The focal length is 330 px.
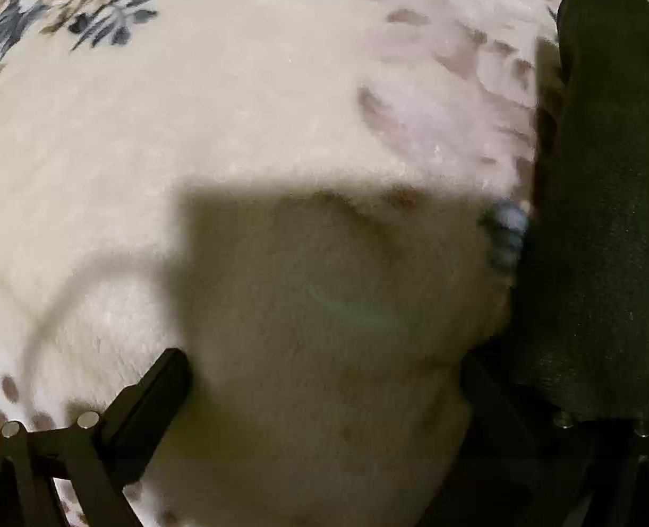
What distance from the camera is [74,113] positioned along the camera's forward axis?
4.43 inches

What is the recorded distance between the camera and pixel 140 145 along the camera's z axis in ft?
0.364

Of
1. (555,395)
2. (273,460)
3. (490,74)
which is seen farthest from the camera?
(490,74)

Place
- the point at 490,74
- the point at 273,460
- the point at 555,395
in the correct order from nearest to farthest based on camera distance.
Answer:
the point at 555,395 → the point at 273,460 → the point at 490,74

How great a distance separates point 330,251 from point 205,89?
0.087m

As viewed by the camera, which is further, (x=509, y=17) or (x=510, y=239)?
(x=509, y=17)

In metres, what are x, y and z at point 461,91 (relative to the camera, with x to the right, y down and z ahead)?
(0.059, -0.074, 0.119)

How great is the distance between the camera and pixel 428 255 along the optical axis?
4.25 inches

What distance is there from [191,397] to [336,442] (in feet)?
0.169

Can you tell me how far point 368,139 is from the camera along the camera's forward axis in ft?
0.375

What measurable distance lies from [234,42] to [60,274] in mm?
127

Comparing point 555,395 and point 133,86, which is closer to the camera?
point 555,395

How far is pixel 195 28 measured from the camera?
0.125 metres

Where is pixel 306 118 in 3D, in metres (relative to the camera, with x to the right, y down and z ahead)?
(-0.007, -0.054, 0.115)

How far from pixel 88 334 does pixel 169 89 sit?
10.7cm

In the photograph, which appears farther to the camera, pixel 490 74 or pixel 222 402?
pixel 490 74

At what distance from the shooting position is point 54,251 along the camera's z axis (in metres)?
0.101

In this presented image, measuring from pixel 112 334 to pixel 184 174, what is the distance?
65 millimetres

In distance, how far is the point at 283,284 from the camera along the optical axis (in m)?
0.105

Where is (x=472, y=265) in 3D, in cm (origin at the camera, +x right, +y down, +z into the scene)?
(5.2, 0.1, 10.8)

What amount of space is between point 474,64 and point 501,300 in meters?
0.109

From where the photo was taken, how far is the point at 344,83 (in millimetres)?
118

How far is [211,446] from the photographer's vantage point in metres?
0.097
